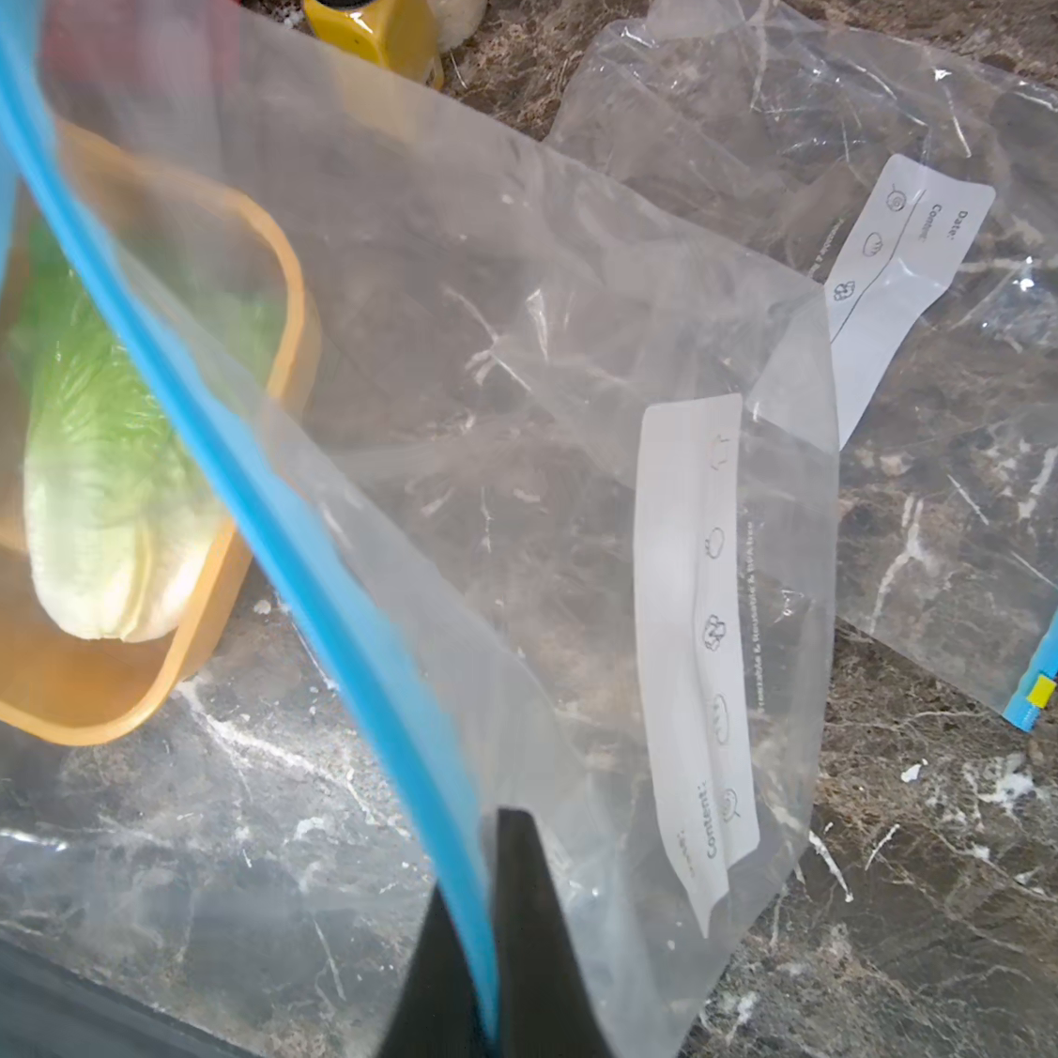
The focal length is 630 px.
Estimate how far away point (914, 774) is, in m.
0.32
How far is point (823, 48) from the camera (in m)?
0.34
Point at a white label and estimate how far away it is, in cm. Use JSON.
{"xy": [923, 215], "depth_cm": 32.6}
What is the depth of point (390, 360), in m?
0.35
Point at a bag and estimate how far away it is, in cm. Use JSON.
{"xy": [1030, 257], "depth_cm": 32.2}
